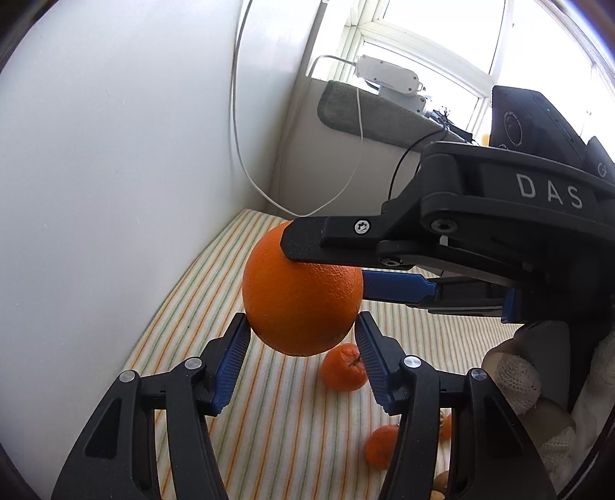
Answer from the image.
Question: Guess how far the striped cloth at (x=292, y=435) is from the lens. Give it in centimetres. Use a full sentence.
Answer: The camera is separated from the striped cloth at (x=292, y=435) by 12.5 cm.

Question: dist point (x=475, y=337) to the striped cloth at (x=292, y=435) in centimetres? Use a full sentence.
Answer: As the crow flies, point (x=475, y=337) to the striped cloth at (x=292, y=435) is 25.6 cm.

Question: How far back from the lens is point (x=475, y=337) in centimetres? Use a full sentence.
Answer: The camera is separated from point (x=475, y=337) by 23.3 cm.

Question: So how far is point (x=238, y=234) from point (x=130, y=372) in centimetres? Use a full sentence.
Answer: The distance separating point (x=238, y=234) and point (x=130, y=372) is roughly 21.5 cm.

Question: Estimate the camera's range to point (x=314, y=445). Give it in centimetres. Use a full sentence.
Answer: The camera is separated from point (x=314, y=445) by 12.2 cm.

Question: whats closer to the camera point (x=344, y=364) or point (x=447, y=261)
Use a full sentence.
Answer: When point (x=344, y=364) and point (x=447, y=261) are compared by distance to the camera, the closer is point (x=447, y=261).

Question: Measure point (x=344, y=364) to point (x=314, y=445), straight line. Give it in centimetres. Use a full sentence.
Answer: Measured point to point, point (x=344, y=364) and point (x=314, y=445) are 6.4 cm apart.

